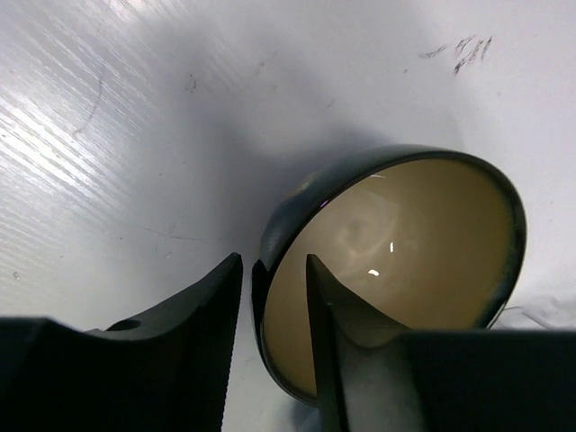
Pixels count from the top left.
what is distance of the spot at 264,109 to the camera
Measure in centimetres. approximately 16.0 centimetres
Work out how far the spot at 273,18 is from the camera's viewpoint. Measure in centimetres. approximately 14.6 centimetres
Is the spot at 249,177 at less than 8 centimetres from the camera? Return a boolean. false
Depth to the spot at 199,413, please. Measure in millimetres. approximately 83 millimetres
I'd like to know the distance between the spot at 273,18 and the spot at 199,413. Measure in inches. approximately 5.7 inches
